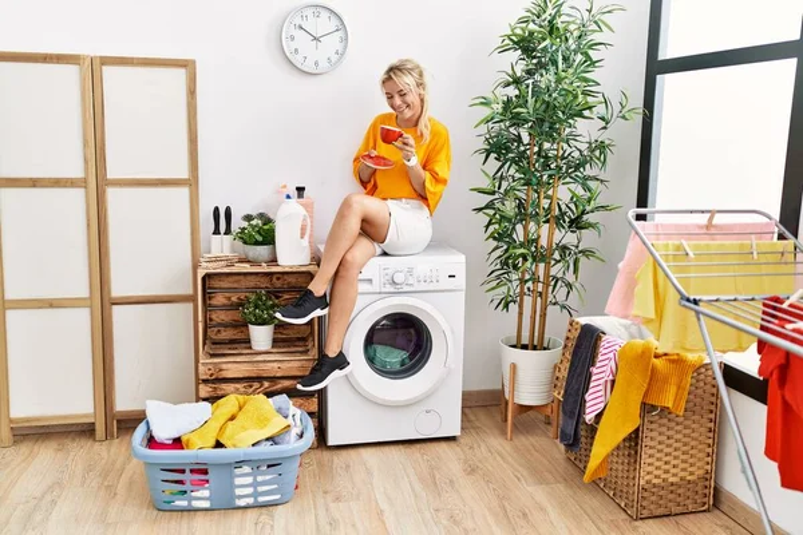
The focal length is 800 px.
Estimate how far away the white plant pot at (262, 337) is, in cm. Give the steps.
Opposite edges: (261, 324), (261, 351)
Actual size ~ 11.1 cm
Apparent size = 351 - 324 = 27 px
Distance from the camera = focal length * actual size / apparent size = 800 * 11.1 / 27 = 328.9 cm
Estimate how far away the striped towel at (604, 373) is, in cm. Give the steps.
Opposite edges: (613, 337), (588, 423)
Actual size ~ 32.1 cm
Apparent size = sqrt((613 - 588)**2 + (423 - 337)**2) = 90 px
Distance from the camera = focal length * actual size / apparent size = 800 * 32.1 / 90 = 285.3 cm
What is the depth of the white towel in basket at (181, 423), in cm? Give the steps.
Opposite edges: (145, 414), (210, 416)
Actual size ~ 23.6 cm
Apparent size = sqrt((210 - 145)**2 + (416 - 414)**2) = 65 px
Distance from the camera = focal length * actual size / apparent size = 800 * 23.6 / 65 = 290.5 cm
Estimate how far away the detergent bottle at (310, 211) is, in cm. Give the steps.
Opposite edges: (296, 186), (313, 249)
Actual size ~ 28.3 cm
Apparent size = sqrt((313 - 296)**2 + (249 - 186)**2) = 65 px
Distance from the camera = focal length * actual size / apparent size = 800 * 28.3 / 65 = 348.3 cm
